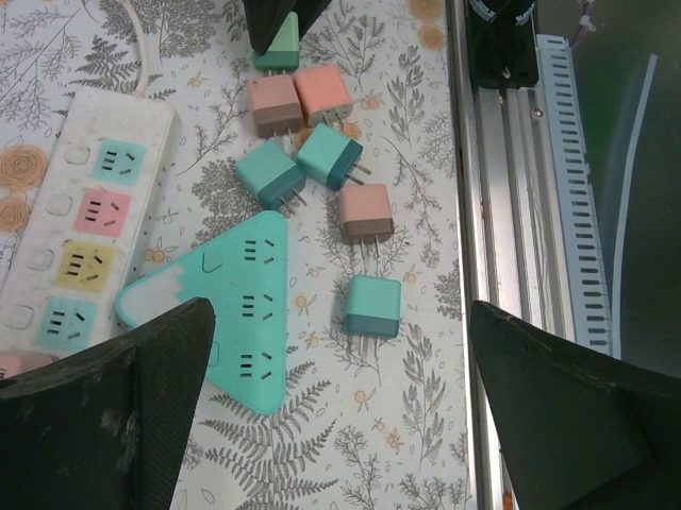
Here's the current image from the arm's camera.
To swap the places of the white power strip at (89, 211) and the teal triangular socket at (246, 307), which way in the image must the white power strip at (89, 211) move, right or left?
Right.

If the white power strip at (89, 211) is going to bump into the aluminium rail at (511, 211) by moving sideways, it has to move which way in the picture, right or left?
Right.

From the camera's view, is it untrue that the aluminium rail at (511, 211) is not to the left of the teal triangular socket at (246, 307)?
No.

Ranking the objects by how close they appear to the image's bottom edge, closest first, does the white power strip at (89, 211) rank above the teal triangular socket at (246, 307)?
No.

